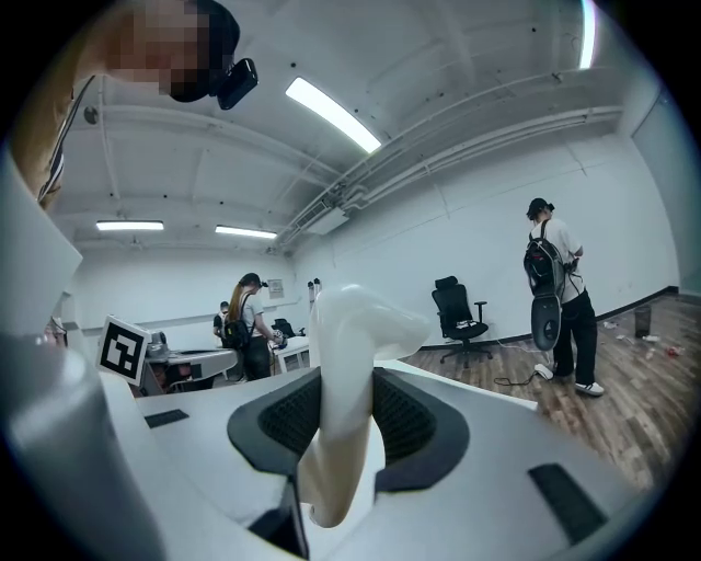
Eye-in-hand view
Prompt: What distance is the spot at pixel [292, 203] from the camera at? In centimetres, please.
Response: ~320.2 cm

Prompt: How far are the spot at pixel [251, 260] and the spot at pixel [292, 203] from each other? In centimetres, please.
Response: ~192.0 cm

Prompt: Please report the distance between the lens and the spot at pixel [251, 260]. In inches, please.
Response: ~155.0 in

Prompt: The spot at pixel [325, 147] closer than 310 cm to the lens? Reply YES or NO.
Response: YES

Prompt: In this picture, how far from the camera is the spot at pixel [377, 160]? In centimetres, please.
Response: ~235.1 cm

